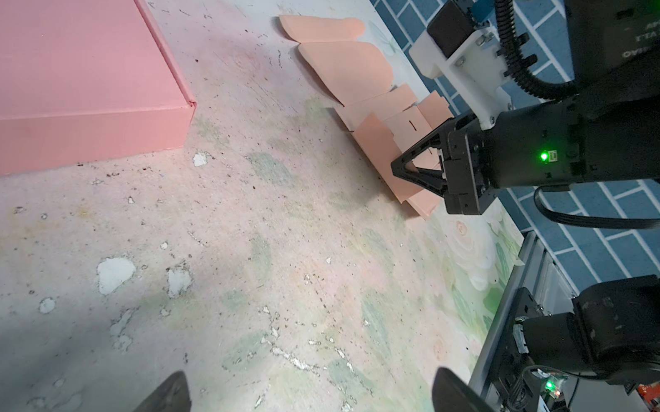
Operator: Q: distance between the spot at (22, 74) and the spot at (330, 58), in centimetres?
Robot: ~35.8 cm
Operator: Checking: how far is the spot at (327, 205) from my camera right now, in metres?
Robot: ~0.290 m
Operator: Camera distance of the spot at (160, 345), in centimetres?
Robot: ~15.5 cm
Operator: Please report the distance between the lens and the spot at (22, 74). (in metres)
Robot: ~0.136 m
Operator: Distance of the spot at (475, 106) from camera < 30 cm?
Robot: yes
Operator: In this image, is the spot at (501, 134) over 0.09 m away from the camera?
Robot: yes
